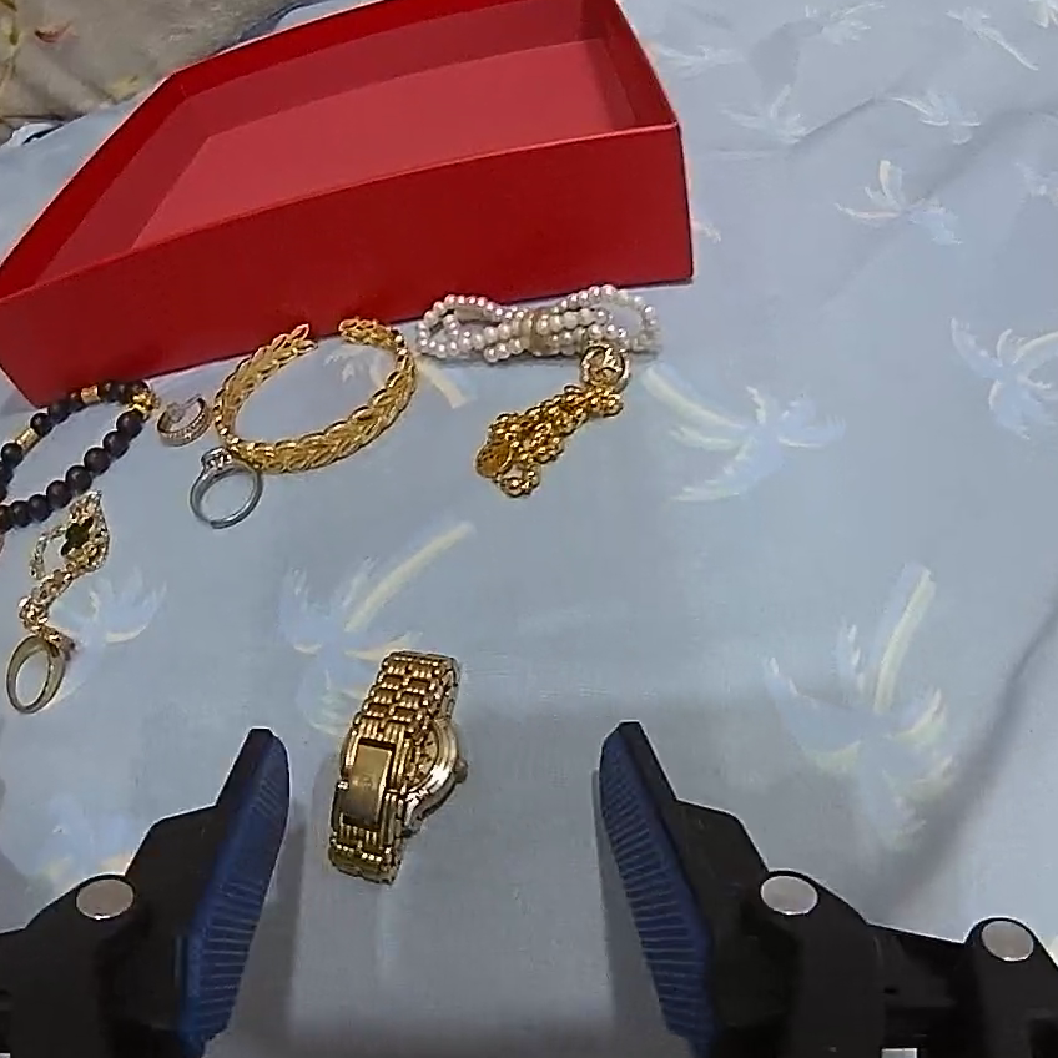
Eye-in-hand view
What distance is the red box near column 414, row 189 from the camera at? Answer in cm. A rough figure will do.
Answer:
19 cm.
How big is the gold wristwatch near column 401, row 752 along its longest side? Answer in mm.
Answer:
Around 43 mm, longest side.
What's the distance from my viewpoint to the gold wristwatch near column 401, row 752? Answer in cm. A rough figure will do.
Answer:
13 cm, roughly.
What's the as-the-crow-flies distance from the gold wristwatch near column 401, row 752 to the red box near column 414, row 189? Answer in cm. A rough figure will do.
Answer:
About 14 cm, straight-line.
